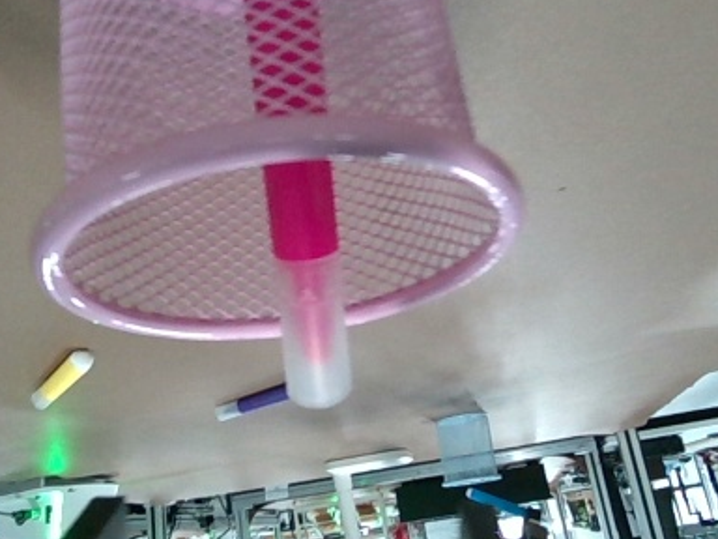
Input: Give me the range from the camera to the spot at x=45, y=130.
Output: roughly 24.7cm
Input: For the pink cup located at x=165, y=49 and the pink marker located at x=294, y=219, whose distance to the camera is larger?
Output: the pink marker
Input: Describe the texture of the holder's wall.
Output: It is an open mesh with a lattice of small diamond-shaped holes.
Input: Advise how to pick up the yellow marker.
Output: Grip it gently across the middle of its barrel, with the fingers on either side of its long axis.
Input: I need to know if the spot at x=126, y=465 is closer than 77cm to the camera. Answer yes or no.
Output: no
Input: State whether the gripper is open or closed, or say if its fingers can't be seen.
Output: Can't tell; no fingers clearly visible
